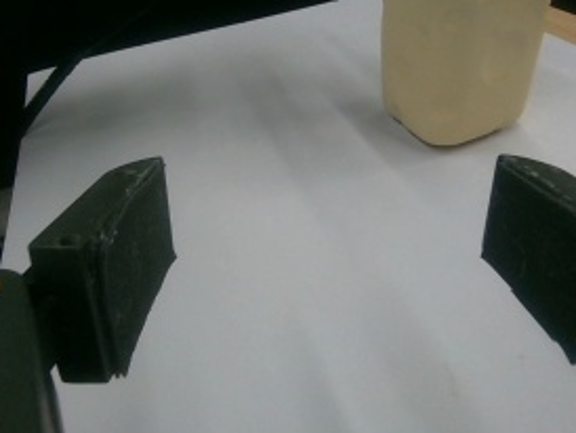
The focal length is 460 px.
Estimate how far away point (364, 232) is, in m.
0.268
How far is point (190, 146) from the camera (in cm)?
36.0
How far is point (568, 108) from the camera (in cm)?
34.5
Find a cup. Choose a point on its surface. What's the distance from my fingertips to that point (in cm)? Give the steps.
Where the fingertips would meet: at (331, 226), depth ≈ 11.2 cm
Cup: at (461, 43), depth ≈ 26.4 cm
Forward = object depth - fingertip depth = 26.4 - 11.2 = 15.2 cm
Right of the fingertips ≈ 8.7 cm
Down from the fingertips ≈ -9.7 cm
Distance = sqrt(forward^2 + right^2 + down^2) = sqrt(15.2^2 + 8.7^2 + (-9.7)^2) = 20.0 cm
